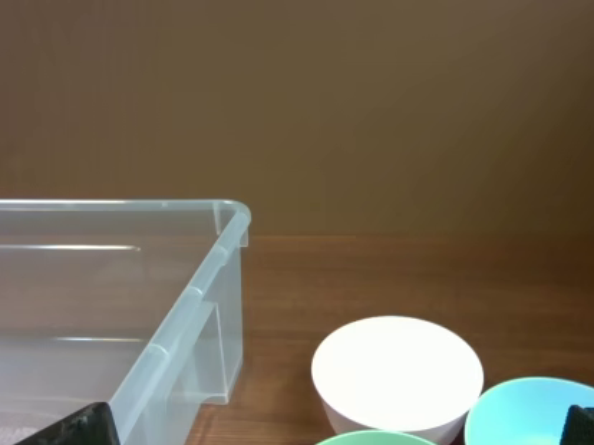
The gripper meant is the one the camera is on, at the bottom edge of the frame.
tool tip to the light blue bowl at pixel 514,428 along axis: 16.8 cm
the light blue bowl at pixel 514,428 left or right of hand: right
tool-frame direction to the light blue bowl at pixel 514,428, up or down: down
